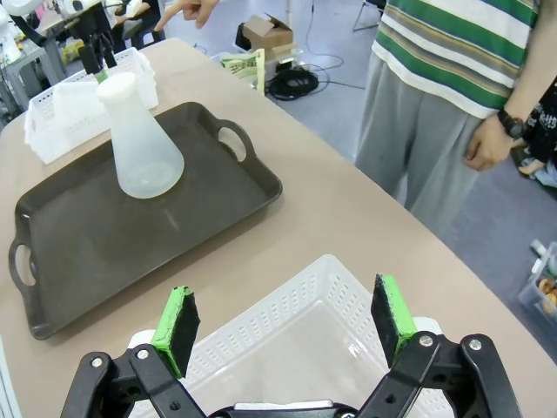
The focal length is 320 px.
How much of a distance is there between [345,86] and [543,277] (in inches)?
70.23

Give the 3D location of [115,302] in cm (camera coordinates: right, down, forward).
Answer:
(-20.4, 10.6, 34.5)

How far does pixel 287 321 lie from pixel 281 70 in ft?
6.945

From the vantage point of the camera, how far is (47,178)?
0.437 m

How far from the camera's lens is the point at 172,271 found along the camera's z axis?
37.0 centimetres

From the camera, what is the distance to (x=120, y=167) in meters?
0.390

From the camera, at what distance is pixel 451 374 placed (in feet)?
0.269

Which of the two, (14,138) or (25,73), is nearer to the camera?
(14,138)

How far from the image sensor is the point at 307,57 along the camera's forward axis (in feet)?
7.890

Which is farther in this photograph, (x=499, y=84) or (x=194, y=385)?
(x=499, y=84)

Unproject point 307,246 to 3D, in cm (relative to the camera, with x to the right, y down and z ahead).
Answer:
(3.4, 3.7, 38.4)

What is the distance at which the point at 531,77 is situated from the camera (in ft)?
1.152

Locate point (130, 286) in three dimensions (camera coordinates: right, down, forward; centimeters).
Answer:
(-17.4, 8.1, 33.6)

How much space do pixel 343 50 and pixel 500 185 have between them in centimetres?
178.1

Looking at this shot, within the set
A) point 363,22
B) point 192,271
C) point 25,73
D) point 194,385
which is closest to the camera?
point 194,385

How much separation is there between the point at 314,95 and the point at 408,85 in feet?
5.299

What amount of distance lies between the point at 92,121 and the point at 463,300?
2.193 ft

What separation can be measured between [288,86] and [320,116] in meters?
0.344

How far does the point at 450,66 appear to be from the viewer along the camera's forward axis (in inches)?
17.49

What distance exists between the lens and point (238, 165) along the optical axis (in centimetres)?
46.5

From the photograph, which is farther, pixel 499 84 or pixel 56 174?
pixel 56 174

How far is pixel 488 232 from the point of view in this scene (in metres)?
1.337

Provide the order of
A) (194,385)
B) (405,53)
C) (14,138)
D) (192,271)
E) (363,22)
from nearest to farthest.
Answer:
(194,385)
(192,271)
(405,53)
(14,138)
(363,22)
